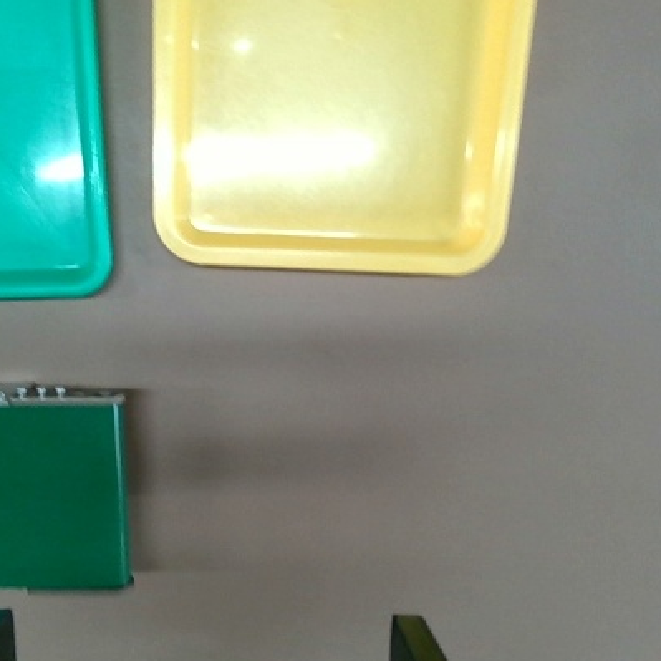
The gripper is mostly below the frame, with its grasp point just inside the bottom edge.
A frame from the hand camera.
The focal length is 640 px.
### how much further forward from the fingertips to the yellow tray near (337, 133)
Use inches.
about 13.8 in

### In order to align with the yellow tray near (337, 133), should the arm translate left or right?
right

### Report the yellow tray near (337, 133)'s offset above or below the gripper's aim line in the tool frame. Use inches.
up 8.7 in

